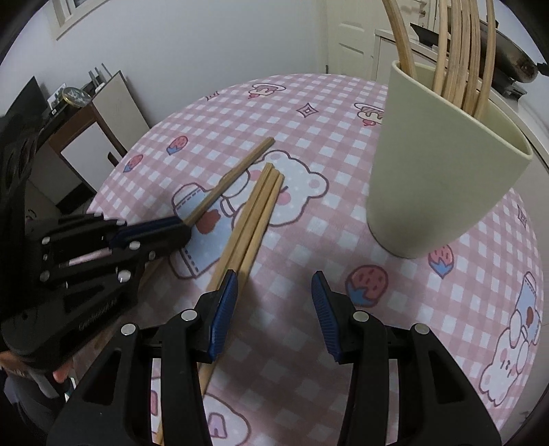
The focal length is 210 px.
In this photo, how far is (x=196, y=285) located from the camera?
131mm

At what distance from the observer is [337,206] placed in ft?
0.487

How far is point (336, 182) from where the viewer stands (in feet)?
0.521

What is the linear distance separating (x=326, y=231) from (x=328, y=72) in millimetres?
1625

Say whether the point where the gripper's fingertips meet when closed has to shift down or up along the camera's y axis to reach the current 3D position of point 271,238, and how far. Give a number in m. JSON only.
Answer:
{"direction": "up", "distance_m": 0.027}

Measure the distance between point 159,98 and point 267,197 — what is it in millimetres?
1459

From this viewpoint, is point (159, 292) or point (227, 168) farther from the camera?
point (227, 168)

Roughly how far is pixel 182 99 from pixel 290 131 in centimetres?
140.6

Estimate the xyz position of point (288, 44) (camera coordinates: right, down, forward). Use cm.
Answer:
(10.5, -123.7, 107.1)

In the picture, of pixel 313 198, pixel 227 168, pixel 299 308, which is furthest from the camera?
pixel 227 168

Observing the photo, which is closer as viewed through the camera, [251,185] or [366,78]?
[251,185]

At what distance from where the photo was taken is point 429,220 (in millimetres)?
76

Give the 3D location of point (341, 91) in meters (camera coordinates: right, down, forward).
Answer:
(0.091, -0.178, 0.235)

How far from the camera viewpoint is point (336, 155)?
0.569 feet

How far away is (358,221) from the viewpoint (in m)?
0.141

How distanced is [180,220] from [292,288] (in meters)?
0.093

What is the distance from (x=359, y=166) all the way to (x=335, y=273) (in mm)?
94

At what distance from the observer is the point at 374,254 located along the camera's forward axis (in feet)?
0.418

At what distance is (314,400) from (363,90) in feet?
1.111

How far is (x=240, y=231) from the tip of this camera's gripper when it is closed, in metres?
0.043

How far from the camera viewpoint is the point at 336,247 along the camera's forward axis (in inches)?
5.26

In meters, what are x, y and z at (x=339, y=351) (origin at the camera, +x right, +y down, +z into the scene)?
(0.023, 0.045, 0.062)

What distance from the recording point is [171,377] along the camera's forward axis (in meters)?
0.046

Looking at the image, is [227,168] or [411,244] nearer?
[411,244]

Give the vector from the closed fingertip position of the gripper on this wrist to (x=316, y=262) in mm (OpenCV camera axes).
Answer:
(26, -12, 1)

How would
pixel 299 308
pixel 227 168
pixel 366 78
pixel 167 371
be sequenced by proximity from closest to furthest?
pixel 167 371 < pixel 299 308 < pixel 227 168 < pixel 366 78

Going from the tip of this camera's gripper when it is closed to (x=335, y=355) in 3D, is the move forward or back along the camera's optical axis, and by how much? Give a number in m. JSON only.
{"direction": "back", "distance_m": 0.065}
